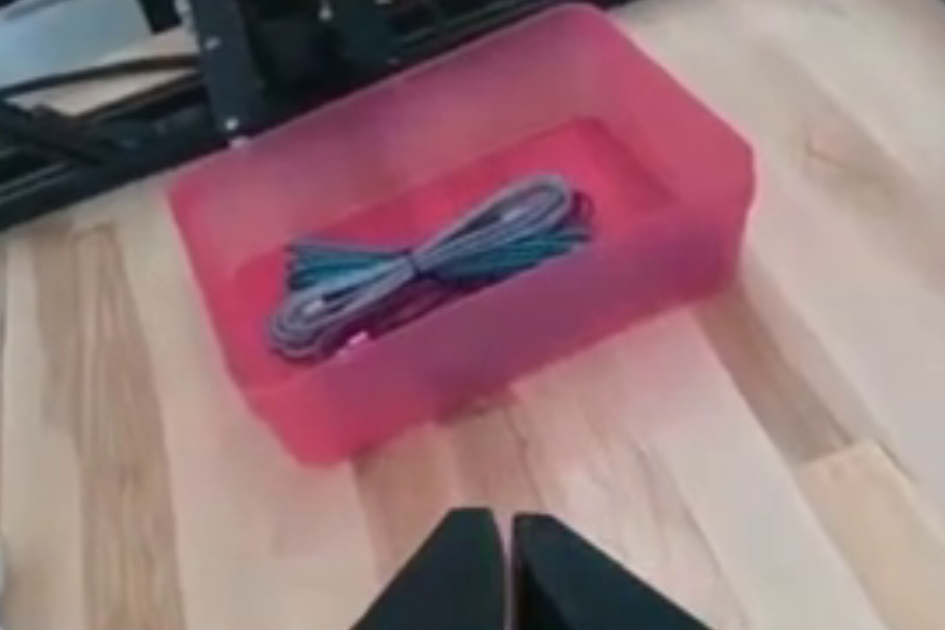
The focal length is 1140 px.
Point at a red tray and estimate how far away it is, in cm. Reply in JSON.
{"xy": [670, 218], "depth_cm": 50.5}
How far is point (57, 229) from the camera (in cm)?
72.8
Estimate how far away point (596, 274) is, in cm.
51.1
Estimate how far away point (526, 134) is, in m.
0.662
